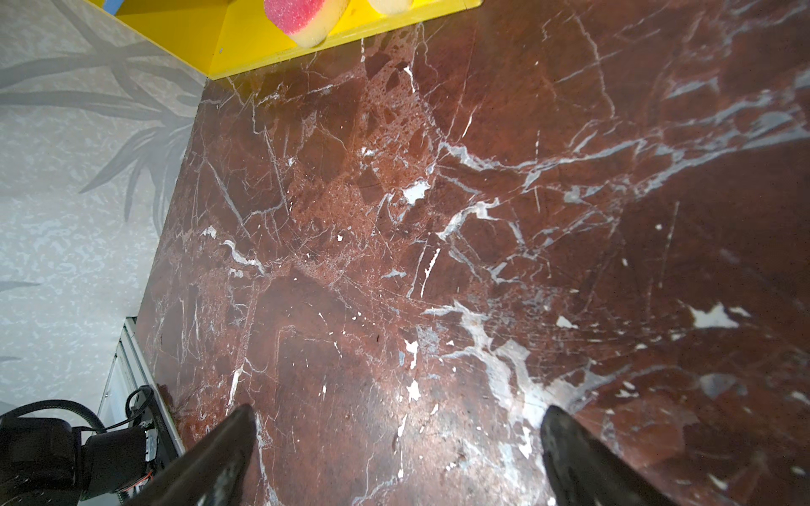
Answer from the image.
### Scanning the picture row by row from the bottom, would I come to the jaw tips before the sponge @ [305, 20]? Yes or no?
yes

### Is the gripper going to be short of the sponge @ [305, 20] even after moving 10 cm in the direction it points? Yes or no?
yes

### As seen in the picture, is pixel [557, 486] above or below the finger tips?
below

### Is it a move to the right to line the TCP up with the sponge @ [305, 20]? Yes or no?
no

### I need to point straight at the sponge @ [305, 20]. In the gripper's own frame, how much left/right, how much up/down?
8.1 cm left, 15.2 cm up

